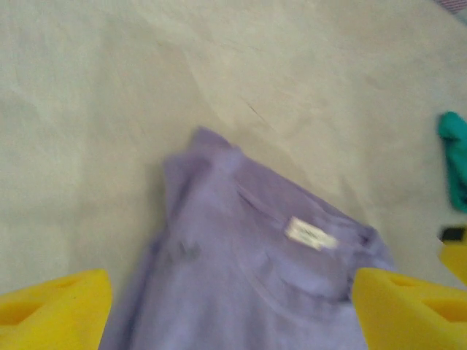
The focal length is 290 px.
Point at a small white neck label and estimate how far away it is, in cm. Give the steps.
Position in the image: (300, 231)
Edges: (307, 245), (316, 226)
Span in the image = sqrt((316 - 307)^2 + (245 - 226)^2) = 21 px
Physical span: about 1.8 cm
Depth = focal length * physical span / span in the image = 290 * 1.8 / 21 = 24.9 cm
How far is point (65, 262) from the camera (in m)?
0.168
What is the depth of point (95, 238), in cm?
17.7
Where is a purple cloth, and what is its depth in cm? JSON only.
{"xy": [222, 282], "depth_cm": 19.1}
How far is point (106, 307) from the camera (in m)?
0.091
